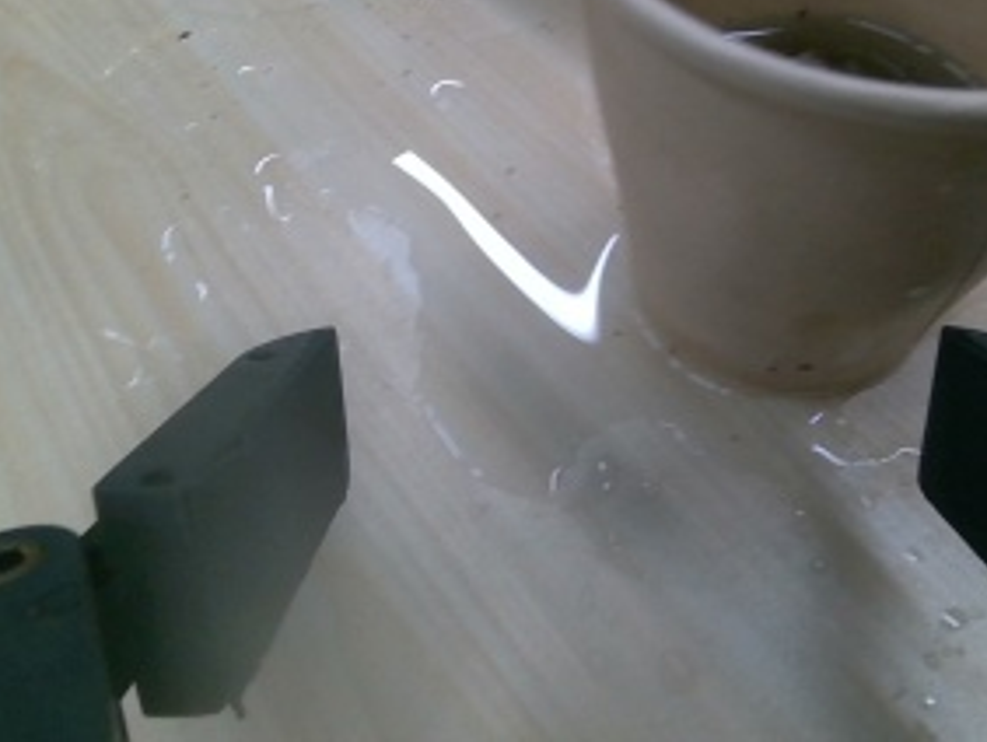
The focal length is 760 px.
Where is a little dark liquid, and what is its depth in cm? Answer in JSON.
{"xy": [852, 47], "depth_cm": 12.4}
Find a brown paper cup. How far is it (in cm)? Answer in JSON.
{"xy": [831, 190], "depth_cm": 6.9}
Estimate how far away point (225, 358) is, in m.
0.144
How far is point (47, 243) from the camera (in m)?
0.161
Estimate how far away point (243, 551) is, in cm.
7.1
